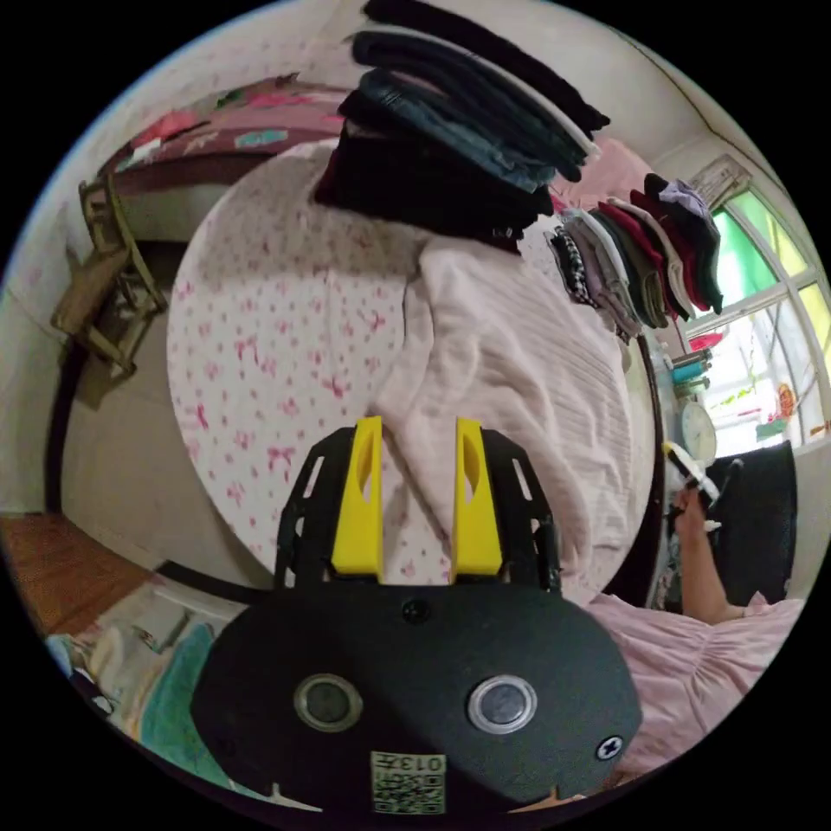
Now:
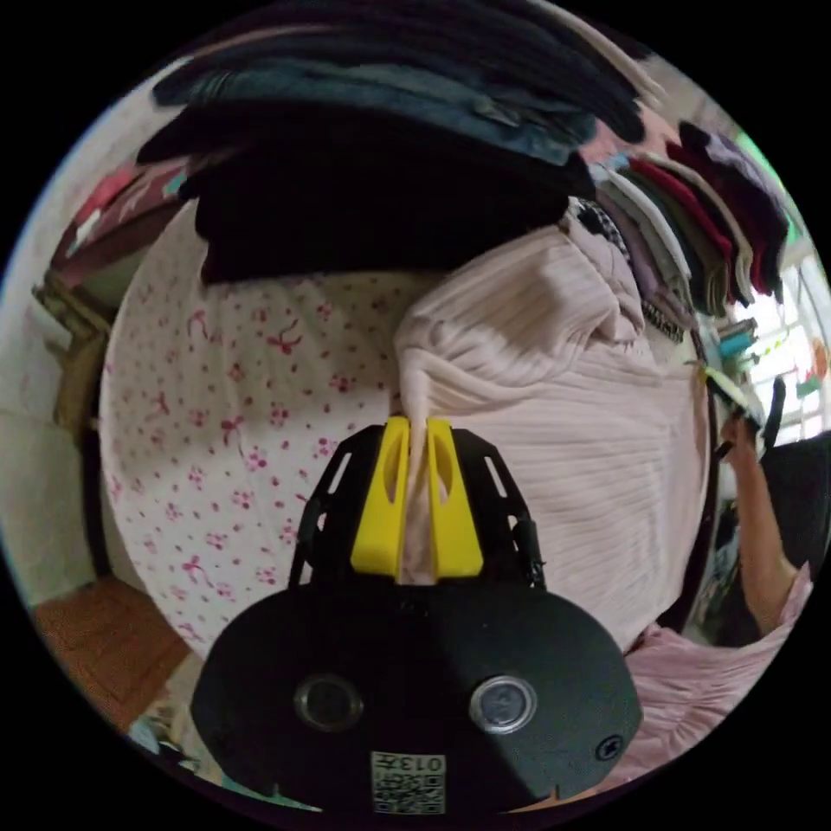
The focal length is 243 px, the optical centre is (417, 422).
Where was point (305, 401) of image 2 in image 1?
[372, 268]
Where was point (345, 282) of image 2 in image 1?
[400, 227]
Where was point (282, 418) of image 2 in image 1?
[356, 271]
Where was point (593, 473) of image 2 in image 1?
[542, 373]
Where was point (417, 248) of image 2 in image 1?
[444, 221]
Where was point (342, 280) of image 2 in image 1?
[398, 225]
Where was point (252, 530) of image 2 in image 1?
[316, 321]
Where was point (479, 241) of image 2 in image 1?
[478, 226]
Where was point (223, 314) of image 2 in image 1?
[323, 217]
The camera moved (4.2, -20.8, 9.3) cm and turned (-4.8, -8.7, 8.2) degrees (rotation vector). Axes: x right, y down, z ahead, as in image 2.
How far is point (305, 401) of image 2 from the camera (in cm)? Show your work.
Match in image 1: (372, 268)
Lens distortion: too large to triangulate
Depth ~ 18.7 cm
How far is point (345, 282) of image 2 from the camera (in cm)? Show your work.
Match in image 1: (400, 227)
Lens distortion: too large to triangulate
Depth ~ 21.1 cm
